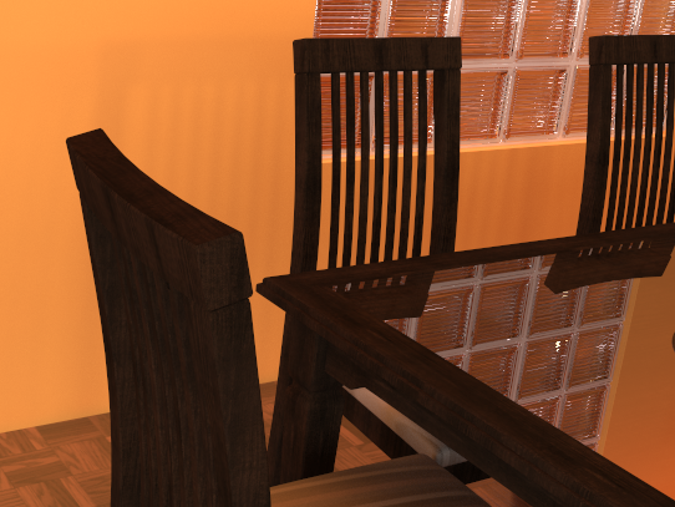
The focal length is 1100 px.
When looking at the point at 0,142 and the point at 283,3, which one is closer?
the point at 0,142

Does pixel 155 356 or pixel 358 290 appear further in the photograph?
pixel 358 290

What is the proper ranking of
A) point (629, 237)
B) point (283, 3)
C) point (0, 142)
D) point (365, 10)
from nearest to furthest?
point (629, 237)
point (0, 142)
point (283, 3)
point (365, 10)

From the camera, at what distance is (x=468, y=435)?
39.0 inches

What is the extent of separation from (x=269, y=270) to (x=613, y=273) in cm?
95

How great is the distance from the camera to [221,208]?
6.90ft

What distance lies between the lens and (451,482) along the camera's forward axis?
120 cm

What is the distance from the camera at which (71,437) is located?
200cm

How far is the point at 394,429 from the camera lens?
137 centimetres

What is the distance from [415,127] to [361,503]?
1333 millimetres

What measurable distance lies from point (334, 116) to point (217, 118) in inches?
20.6

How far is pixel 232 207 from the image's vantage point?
2.12 meters

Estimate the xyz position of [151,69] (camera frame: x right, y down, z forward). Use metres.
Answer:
(-0.33, -0.32, 1.92)

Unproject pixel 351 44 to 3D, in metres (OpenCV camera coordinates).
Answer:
(0.02, -0.29, 1.56)

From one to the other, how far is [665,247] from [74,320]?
1042mm

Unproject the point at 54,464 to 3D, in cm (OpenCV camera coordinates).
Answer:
(-50, 37, 191)

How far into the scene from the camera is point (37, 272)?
1922 millimetres

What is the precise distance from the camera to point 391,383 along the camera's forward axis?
3.52 ft

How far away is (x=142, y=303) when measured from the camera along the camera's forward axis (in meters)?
0.85

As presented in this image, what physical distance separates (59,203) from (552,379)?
3.60 ft

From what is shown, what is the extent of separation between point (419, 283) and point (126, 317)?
0.44 metres

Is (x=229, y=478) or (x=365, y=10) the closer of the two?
(x=229, y=478)

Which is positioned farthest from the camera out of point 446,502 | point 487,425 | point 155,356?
point 446,502
